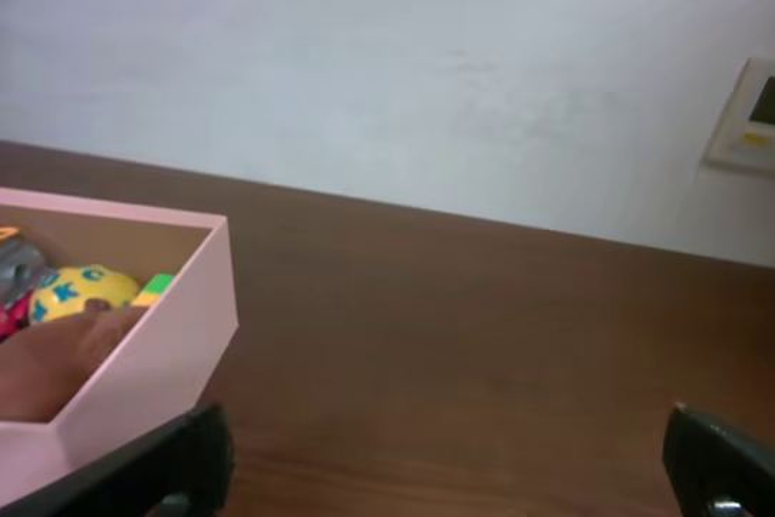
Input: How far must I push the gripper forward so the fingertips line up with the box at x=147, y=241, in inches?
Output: 9.6in.
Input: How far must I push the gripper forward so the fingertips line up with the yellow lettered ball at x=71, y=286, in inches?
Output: 7.6in.
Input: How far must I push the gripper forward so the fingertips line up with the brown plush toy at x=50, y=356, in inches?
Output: 4.8in.
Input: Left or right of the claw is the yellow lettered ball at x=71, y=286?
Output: Should be left.
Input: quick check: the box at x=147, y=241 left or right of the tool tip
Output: Left, that's it.
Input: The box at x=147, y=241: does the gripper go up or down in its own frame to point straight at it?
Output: Go down.
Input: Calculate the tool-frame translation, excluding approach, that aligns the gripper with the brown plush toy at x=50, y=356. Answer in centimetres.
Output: Go 21.0cm left and 7.5cm down.
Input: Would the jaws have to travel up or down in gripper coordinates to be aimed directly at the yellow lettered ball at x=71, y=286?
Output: You'd move down.
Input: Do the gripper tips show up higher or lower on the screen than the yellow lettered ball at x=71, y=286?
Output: The gripper tips are lower in the image.
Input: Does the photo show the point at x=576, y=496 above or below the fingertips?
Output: In the photo, the point at x=576, y=496 is below the fingertips.
